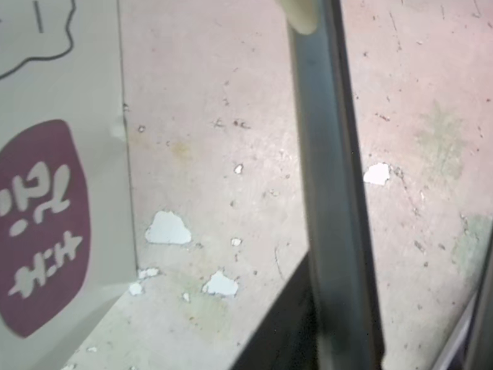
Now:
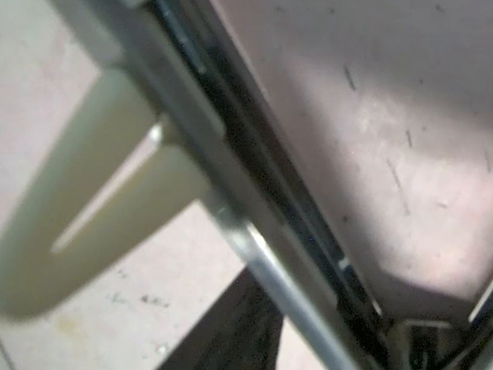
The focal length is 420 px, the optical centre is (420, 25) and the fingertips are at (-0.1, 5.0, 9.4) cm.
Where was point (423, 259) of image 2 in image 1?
[408, 83]
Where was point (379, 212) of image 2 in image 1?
[384, 49]
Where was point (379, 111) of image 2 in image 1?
out of view
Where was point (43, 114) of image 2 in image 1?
out of view
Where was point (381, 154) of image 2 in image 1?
[387, 9]
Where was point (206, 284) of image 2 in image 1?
[277, 109]
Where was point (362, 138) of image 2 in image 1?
out of view
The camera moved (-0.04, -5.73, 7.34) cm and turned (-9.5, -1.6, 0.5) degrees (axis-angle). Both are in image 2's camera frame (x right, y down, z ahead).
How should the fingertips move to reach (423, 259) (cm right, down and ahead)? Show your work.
Match in image 1: (408, 83)
Lens distortion: small
Without the rotation = (408, 83) rotated by (9.5, 1.6, -0.5) degrees = (420, 13)
Parallax in y = 13 - 259 = -246 px
Pixels from centre = 13 - 25 = -12 px
Depth = (focal length * move down - pixels from centre * move ahead) / parallax = (420 * (-5.73) - (-12) * 7.34) / (-246) = (-2406.6 - (-88.08)) / (-246) = -2318.52 / (-246) = 9.4 cm
Right of the camera ≈ 0.1 cm
Down from the camera ≈ 4.9 cm
From the fingertips = (right, down, depth) - fingertips = (0.1, 4.9, 9.4) - (-0.1, 5.0, 9.4) = (0.2, -0.1, 0.0) cm
Between the fingers? yes
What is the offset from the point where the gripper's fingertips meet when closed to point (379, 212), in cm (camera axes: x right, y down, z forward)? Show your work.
Match in image 1: (384, 49)
Lens distortion: small
Without the rotation = (384, 49) rotated by (9.5, 1.6, -0.5) degrees = (396, -21)
Parallax in y = -21 - 212 = -233 px
Pixels from centre = -21 - 25 = -46 px
Depth = (focal length * move down - pixels from centre * move ahead) / parallax = (420 * (-5.73) - (-46) * 7.34) / (-233) = (-2406.6 - (-337.64)) / (-233) = -2068.96 / (-233) = 8.9 cm
Right of the camera ≈ -0.9 cm
Down from the camera ≈ 3.7 cm
From the fingertips = (right, down, depth) - fingertips = (-0.9, 3.7, 8.9) - (-0.1, 5.0, 9.4) = (-0.8, -1.3, -0.5) cm
Between the fingers? maybe
